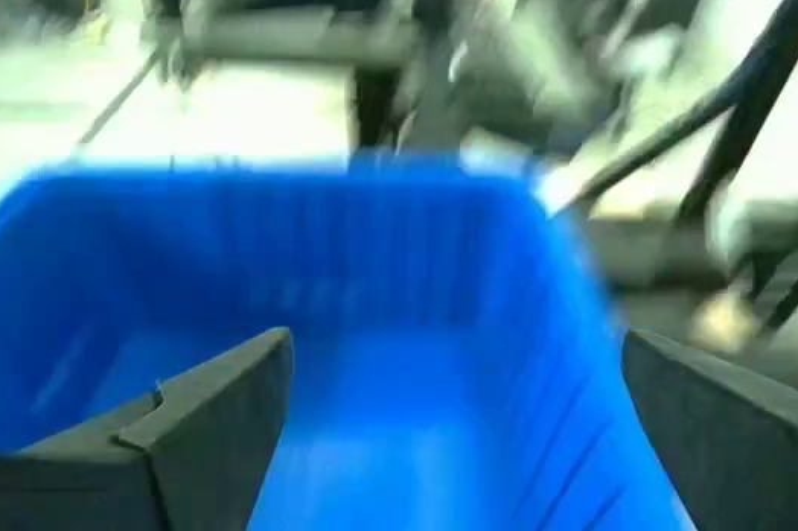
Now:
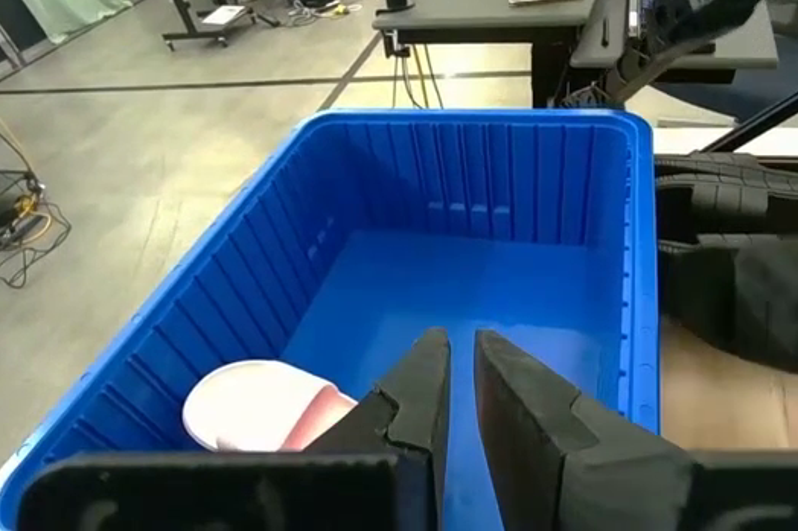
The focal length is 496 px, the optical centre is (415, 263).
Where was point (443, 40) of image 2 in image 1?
[242, 57]
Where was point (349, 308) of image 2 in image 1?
hidden
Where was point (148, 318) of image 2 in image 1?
out of view
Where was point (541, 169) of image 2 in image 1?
[408, 231]
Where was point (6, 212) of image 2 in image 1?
out of view
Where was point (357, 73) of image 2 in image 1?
[128, 98]
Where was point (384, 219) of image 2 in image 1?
[176, 310]
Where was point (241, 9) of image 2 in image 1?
out of view
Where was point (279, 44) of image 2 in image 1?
[15, 57]
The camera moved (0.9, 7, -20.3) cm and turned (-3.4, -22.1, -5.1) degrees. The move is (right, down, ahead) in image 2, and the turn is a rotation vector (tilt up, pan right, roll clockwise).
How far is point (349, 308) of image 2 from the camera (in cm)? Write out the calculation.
Match in image 1: hidden, so can't triangulate
Depth by eye: about 67.2 cm
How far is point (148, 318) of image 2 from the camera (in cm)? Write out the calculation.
Match in image 1: out of view, so can't triangulate
Depth by eye: about 44.6 cm
